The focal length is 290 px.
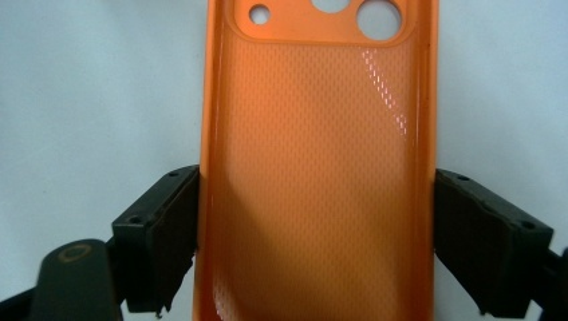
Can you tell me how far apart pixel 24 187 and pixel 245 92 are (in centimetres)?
9.0

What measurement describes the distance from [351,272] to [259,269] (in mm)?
27

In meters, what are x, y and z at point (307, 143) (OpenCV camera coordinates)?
(0.007, -0.005, 0.089)

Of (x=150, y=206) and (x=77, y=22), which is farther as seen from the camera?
(x=77, y=22)

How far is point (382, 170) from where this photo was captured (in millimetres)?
88

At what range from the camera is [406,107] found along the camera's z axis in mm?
89

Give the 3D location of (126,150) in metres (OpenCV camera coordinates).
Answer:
(-0.057, -0.004, 0.106)

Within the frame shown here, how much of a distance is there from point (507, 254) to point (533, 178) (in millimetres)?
62

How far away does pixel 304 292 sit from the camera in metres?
0.086

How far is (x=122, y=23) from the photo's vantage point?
110mm

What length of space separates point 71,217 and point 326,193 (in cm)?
9.1

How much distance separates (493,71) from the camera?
10.6 centimetres

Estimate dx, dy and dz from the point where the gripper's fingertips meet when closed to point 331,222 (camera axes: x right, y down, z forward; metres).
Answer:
(0.005, 0.012, -0.025)

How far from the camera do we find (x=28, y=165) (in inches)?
4.18

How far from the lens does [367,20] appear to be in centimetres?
9.2

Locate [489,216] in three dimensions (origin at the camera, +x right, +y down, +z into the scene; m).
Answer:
(0.045, 0.012, 0.064)

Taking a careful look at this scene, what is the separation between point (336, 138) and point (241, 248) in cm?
4.4

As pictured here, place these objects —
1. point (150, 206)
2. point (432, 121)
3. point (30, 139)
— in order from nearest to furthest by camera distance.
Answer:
point (150, 206) < point (432, 121) < point (30, 139)

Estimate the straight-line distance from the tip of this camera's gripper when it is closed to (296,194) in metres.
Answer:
0.025

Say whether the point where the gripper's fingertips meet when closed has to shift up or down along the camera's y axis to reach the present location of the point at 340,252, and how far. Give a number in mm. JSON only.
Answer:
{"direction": "down", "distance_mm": 21}

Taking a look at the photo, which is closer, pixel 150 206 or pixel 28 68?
pixel 150 206

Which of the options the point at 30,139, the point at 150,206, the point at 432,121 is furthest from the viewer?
the point at 30,139

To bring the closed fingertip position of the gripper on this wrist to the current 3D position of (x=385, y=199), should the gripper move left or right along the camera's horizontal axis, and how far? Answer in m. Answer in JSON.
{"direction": "right", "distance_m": 0.022}

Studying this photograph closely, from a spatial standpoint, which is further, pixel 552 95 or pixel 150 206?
pixel 552 95

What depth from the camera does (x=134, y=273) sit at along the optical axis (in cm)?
6.0

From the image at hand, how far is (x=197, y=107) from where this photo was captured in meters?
0.107

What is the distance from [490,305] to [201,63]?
4.39 inches
